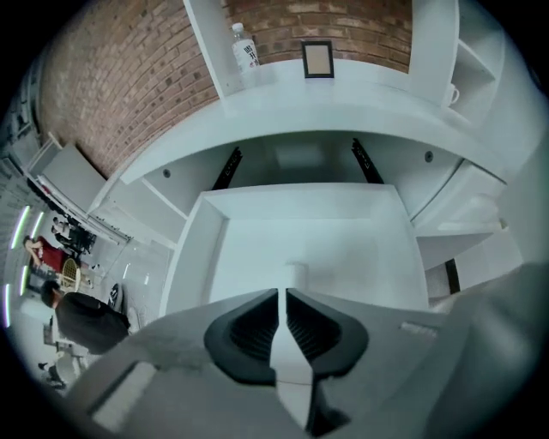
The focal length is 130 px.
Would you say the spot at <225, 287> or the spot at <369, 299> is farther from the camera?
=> The spot at <225, 287>
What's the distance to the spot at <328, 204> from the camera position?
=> 19.7 cm
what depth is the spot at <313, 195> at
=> 18.7 cm
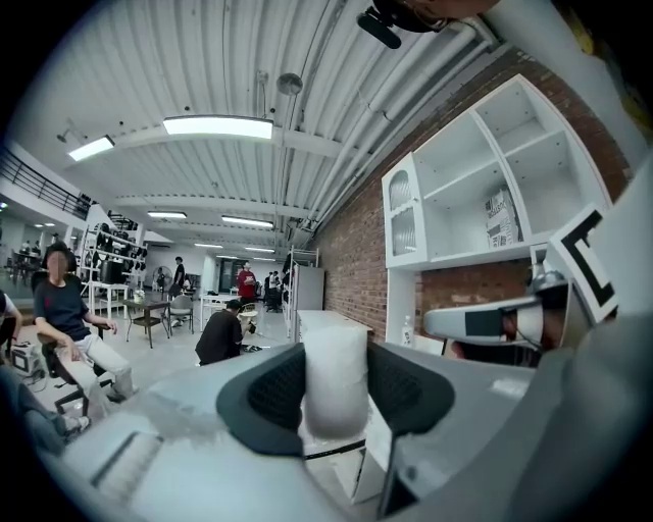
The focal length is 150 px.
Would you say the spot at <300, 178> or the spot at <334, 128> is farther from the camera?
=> The spot at <300, 178>
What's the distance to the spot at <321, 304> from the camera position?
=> 271.1 cm
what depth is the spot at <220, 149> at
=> 155.1 cm
